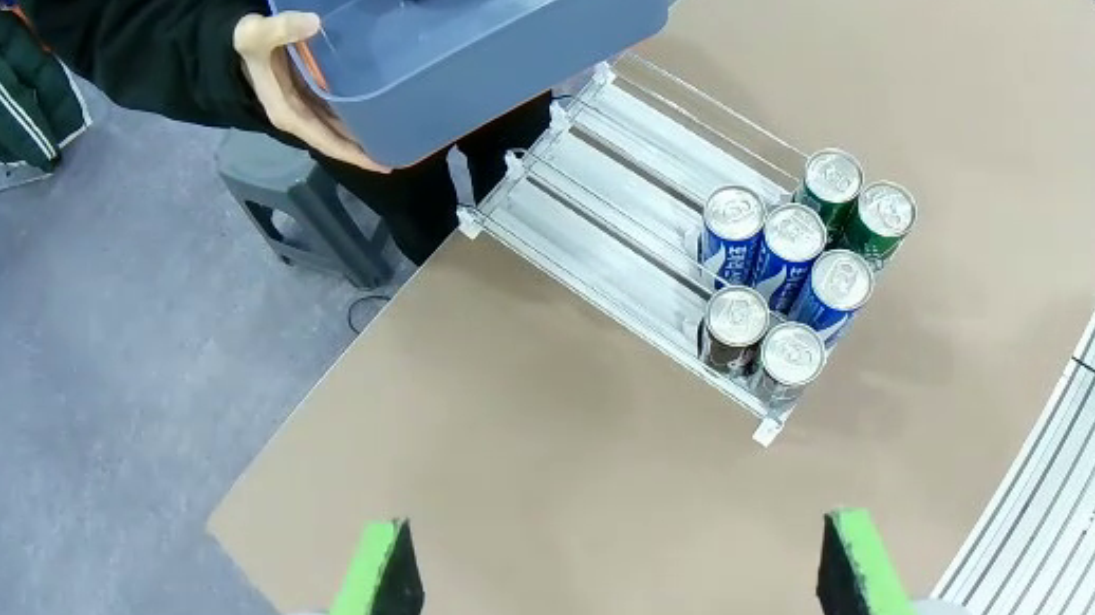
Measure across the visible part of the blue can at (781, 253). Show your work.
True span ≈ 4.4 cm
Edges: (763, 244), (810, 269)
Apparent span = √((810 − 763)² + (269 − 244)²) = 53 px
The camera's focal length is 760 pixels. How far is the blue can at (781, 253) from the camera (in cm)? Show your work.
Depth = focal length × true span ÷ apparent span = 760 × 4.4 ÷ 53 = 63.1 cm
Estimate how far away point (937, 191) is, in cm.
76.3
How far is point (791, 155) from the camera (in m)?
0.785
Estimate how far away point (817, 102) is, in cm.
80.5
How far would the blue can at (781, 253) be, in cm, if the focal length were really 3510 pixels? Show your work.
Depth = focal length × true span ÷ apparent span = 3510 × 4.4 ÷ 53 = 291.4 cm
